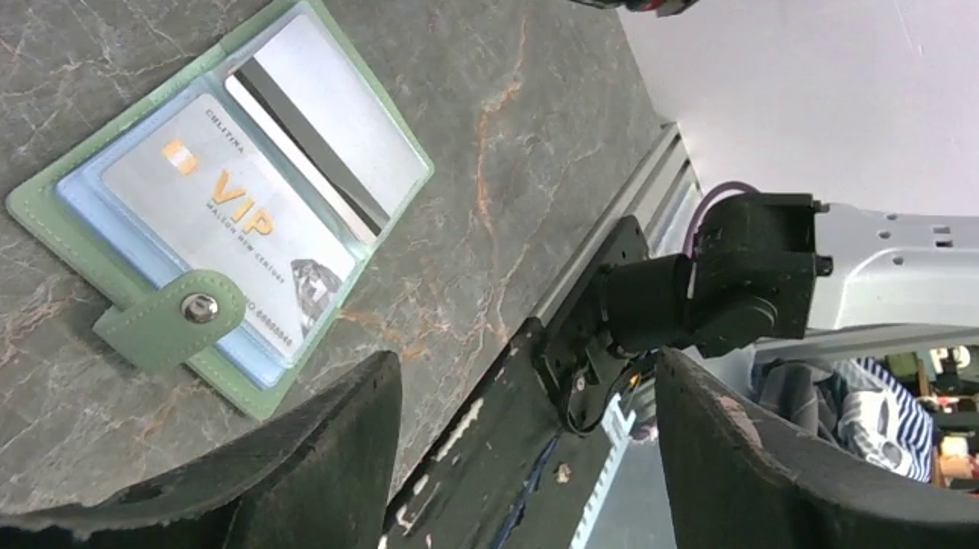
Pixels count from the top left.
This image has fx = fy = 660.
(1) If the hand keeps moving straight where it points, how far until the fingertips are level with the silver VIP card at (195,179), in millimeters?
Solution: 89 millimeters
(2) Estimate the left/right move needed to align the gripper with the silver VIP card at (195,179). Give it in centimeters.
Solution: left by 11.3 centimeters
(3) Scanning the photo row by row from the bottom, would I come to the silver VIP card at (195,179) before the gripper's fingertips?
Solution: no
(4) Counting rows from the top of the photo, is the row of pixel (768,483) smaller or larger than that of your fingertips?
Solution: larger
